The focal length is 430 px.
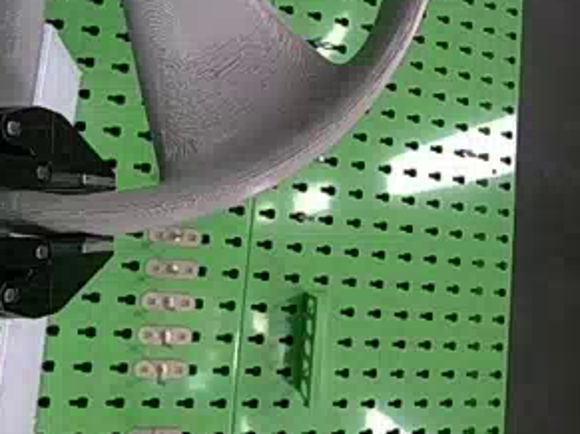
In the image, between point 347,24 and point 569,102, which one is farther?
point 569,102

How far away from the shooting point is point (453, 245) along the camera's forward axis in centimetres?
77.1

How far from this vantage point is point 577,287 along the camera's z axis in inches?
35.98

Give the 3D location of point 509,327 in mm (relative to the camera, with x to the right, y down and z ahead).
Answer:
(442, 224, 869)

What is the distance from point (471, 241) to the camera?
0.781 m

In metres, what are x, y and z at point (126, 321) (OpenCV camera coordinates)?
(-0.240, 0.154, 0.630)

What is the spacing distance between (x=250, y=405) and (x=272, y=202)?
323 millimetres

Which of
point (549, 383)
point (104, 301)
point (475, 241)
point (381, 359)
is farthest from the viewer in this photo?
point (549, 383)

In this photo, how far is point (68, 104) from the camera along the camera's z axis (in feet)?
1.934

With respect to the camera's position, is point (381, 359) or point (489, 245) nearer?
point (381, 359)

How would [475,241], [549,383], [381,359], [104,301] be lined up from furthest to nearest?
1. [549,383]
2. [475,241]
3. [381,359]
4. [104,301]

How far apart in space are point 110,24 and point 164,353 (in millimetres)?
504

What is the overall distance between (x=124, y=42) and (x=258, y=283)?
0.425m

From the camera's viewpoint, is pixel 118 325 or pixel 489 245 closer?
pixel 118 325

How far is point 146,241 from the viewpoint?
25.31 inches

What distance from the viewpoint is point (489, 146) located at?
0.803 m

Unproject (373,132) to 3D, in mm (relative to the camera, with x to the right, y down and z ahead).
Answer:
(144, -147, 745)

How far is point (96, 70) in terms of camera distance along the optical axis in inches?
25.09

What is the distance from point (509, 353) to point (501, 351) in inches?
4.35

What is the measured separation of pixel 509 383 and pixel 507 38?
2.235 feet

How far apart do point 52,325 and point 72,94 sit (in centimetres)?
33.1

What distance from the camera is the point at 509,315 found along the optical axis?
87.1cm

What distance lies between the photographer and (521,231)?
888 mm
